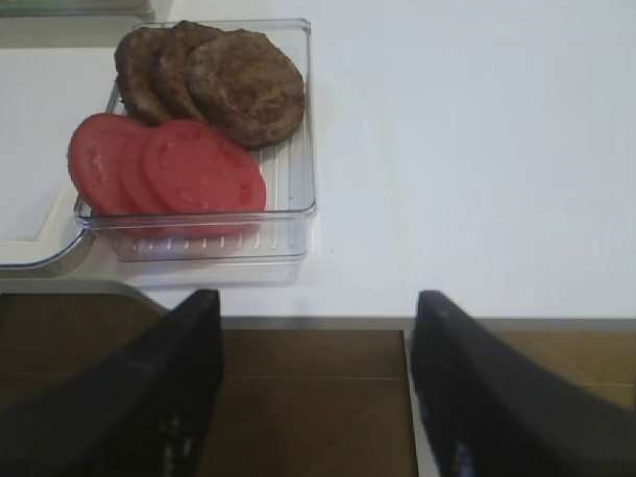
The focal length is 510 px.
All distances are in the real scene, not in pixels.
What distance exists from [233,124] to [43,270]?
0.146m

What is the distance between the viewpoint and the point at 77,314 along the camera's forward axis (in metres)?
1.161

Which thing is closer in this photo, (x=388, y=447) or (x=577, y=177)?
(x=577, y=177)

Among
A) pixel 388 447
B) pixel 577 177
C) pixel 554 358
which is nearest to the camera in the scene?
pixel 577 177

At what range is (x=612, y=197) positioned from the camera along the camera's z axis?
0.351m

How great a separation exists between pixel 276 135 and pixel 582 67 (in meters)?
0.276

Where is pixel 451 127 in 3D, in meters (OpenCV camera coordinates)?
(0.103, -0.086, 0.391)

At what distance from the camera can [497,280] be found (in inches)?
12.32

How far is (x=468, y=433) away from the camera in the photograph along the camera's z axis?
8.6 cm

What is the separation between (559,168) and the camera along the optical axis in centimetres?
36.6

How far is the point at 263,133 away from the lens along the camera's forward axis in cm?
35.0

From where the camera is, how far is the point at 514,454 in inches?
2.59

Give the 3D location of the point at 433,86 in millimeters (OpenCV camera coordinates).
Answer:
(95, -126, 419)

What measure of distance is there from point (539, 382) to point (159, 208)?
25.1cm

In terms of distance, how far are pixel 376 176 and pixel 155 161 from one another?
0.151 m

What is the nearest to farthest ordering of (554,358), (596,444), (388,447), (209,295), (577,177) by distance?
(596,444) < (209,295) < (577,177) < (388,447) < (554,358)

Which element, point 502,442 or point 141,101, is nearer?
point 502,442

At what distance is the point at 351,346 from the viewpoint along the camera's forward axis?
43.74 inches

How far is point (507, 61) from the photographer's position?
0.438m

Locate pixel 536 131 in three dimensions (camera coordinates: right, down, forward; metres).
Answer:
(0.167, -0.082, 0.388)

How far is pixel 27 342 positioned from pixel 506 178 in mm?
1111

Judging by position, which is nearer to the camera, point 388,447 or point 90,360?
point 388,447

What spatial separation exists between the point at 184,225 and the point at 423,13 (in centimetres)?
33.7
